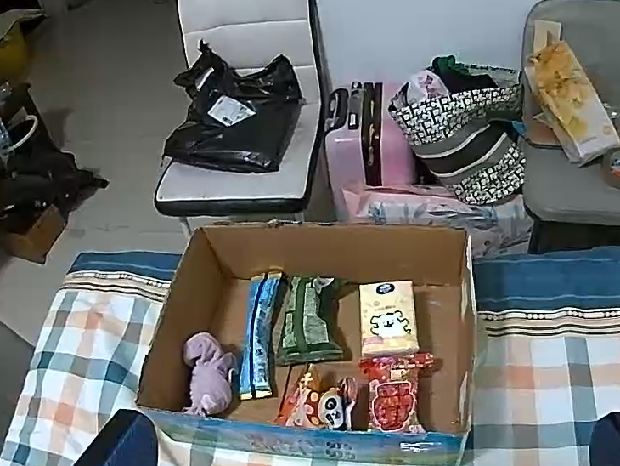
Input: Suppose the camera faces due south. Is the tissue pack seen at (x=389, y=321) on the east or west side of the blue packet seen at (x=259, y=338)?
Output: west
Input: Measured horizontally, which is nearer the right border of the photo: the green packet seen at (x=308, y=321) or the purple plush seen at (x=208, y=372)?
Output: the green packet
Input: Want the cardboard box seen at (x=172, y=317) farther from the image centre? Push it from which side, right or left?
Output: right
Input: After mirroring the image left-to-right, would the green packet seen at (x=308, y=321) sit to the left or right of the purple plush seen at (x=208, y=372)?
Output: left
